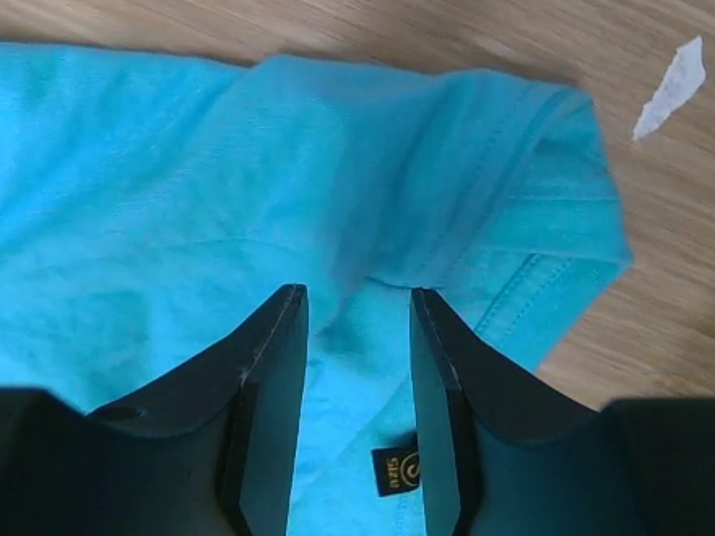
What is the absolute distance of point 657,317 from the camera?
18.9 centimetres

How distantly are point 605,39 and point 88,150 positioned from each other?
142 mm

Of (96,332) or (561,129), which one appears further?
(96,332)

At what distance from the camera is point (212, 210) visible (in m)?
0.175

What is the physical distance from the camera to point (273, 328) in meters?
0.113

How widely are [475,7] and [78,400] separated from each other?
0.164 m

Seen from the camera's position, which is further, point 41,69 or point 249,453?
point 41,69

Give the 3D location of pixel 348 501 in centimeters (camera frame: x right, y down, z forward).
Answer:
(-0.3, 7.9, 22.2)

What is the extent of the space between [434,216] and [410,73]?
38 millimetres

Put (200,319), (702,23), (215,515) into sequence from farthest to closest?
(200,319) → (702,23) → (215,515)

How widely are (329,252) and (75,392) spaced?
0.305 feet

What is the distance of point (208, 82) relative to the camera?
0.546 ft

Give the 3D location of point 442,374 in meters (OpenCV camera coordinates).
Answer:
(0.012, 0.015, 0.092)

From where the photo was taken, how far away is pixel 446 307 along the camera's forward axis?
0.420ft

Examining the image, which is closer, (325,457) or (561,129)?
(561,129)

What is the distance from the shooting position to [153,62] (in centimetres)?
16.7

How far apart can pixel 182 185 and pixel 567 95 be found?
0.104 metres

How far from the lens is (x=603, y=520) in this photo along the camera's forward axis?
0.129 feet

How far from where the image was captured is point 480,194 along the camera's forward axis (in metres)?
0.166

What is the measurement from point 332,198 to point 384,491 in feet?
0.330

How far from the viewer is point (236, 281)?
7.31 inches

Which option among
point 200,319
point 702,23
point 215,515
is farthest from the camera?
point 200,319

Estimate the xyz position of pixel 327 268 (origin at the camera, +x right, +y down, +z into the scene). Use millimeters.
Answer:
(-8, 0, 176)
